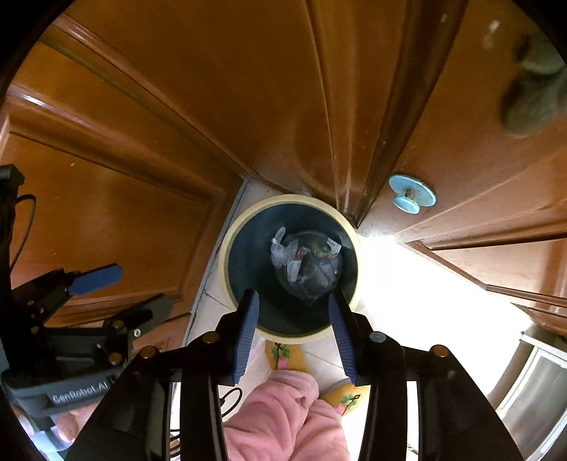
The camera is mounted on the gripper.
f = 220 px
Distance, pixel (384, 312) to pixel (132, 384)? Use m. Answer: 0.557 m
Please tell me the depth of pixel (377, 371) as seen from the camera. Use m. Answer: 0.068 m
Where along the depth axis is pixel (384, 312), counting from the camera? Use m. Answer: 0.510 m
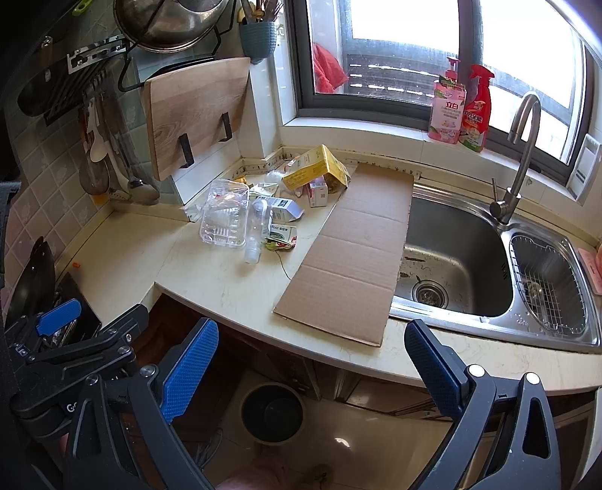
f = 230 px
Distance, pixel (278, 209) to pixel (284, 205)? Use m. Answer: 0.017 m
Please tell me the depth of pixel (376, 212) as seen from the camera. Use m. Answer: 0.517 m
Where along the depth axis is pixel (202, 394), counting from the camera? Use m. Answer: 0.738 m
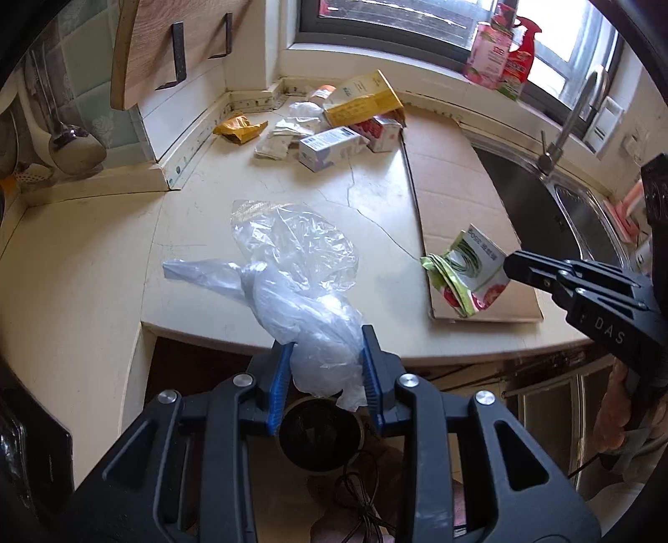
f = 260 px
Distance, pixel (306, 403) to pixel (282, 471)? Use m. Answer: 0.327 m
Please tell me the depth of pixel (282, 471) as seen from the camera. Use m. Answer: 0.720 m
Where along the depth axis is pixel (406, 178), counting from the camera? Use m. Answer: 0.354 m
